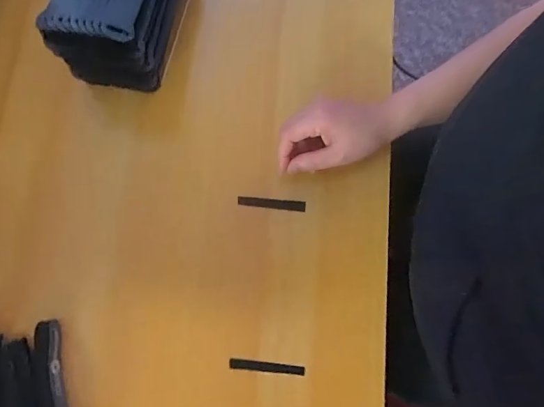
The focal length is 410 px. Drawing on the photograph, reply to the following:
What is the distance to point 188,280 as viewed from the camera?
1.416 ft

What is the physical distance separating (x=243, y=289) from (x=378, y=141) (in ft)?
0.686

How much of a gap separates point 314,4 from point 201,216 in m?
0.306

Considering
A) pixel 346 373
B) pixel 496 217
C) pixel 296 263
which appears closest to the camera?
pixel 496 217

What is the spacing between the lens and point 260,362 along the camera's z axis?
1.338 feet

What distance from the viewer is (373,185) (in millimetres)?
438

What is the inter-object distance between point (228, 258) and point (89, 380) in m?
0.175

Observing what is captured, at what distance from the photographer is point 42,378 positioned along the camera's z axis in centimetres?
38.7

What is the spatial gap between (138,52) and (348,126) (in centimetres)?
21.5

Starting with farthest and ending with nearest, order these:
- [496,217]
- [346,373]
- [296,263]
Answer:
1. [296,263]
2. [346,373]
3. [496,217]

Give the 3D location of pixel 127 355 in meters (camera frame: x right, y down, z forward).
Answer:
(-0.143, 0.150, 0.408)

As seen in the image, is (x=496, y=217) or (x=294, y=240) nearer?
(x=496, y=217)

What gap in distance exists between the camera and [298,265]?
0.433m

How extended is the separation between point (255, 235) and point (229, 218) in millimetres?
34

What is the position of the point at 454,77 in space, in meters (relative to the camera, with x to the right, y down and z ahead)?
(0.194, -0.133, 0.437)

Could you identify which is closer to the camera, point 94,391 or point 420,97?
point 94,391

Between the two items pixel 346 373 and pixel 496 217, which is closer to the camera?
pixel 496 217

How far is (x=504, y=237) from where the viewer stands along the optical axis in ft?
0.843

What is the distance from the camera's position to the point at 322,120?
1.336 feet

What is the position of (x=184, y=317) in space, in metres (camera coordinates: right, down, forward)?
(-0.089, 0.117, 0.422)

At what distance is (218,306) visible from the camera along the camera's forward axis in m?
0.426

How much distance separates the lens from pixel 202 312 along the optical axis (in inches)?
16.69

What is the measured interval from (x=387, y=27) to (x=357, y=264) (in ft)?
1.035
